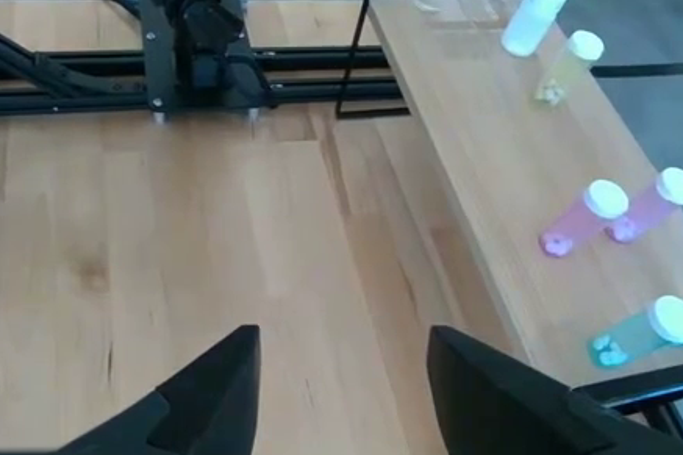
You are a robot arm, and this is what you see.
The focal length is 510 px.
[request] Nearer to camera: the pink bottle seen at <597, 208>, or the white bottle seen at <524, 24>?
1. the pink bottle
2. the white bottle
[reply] 1
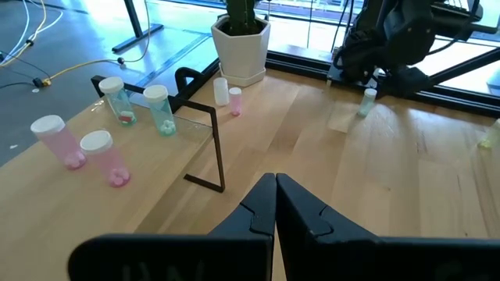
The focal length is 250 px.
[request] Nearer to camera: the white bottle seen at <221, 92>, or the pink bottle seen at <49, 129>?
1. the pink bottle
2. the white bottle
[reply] 1
